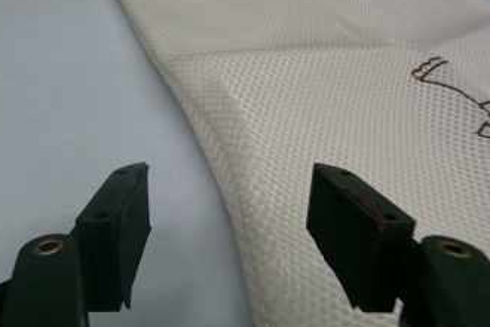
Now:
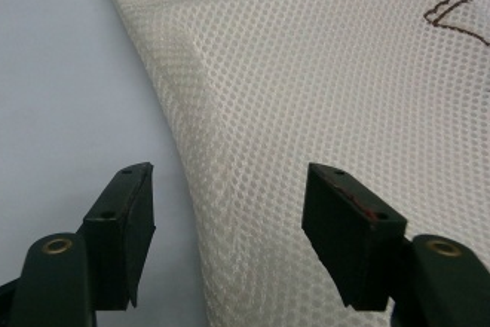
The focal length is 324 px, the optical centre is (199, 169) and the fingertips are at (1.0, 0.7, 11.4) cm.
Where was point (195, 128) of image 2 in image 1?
[233, 154]
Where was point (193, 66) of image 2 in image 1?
[229, 103]
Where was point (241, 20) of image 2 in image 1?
[263, 69]
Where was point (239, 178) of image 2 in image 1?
[271, 199]
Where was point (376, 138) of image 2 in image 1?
[384, 170]
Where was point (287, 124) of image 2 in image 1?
[307, 156]
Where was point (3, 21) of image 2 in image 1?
[53, 67]
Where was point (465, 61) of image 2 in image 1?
[450, 109]
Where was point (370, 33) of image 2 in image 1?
[369, 85]
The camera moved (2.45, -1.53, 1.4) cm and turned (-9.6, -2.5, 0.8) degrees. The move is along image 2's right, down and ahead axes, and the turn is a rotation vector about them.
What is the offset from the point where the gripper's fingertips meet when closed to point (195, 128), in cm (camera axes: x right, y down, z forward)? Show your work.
Match in image 1: (233, 154)
Lens distortion: small
Without the rotation = (233, 154) rotated by (9.6, 2.5, -0.8) degrees = (248, 98)
Disparity in x = 248 - 195 = 53 px
Pixels from centre = 248 - 199 = 49 px
Depth = (focal length * move right - pixels from centre * move ahead) / disparity = (324 * 2.45 - 49 * 1.4) / 53 = (793.8 - 68.6) / 53 = 725.2 / 53 = 13.7 cm
Right of the camera = (x - centre x) * depth / focal length = (195 - 199) * 13.7 / 324 = -0.2 cm
Down from the camera = (y - centre y) * depth / focal length = (128 - 169) * 13.7 / 324 = -1.7 cm
From the fingertips = (right, down, depth) - fingertips = (-0.2, -1.7, 13.7) - (1.0, 0.7, 11.4) = (-1.2, -2.4, 2.3) cm
Between the fingers? no
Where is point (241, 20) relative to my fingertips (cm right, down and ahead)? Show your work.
Match in image 1: (263, 69)
Lens distortion: small
Without the rotation = (263, 69) rotated by (9.6, 2.5, -0.8) degrees = (281, 3)
Disparity in x = 281 - 241 = 40 px
Pixels from centre = 281 - 199 = 82 px
Depth = (focal length * move right - pixels from centre * move ahead) / disparity = (324 * 2.45 - 82 * 1.4) / 40 = (793.8 - 114.8) / 40 = 679 / 40 = 17.0 cm
Right of the camera = (x - centre x) * depth / focal length = (241 - 199) * 17.0 / 324 = 2.2 cm
Down from the camera = (y - centre y) * depth / focal length = (20 - 169) * 17.0 / 324 = -7.8 cm
From the fingertips = (right, down, depth) - fingertips = (2.2, -7.8, 17.0) - (1.0, 0.7, 11.4) = (1.2, -8.5, 5.6) cm
Between the fingers? no
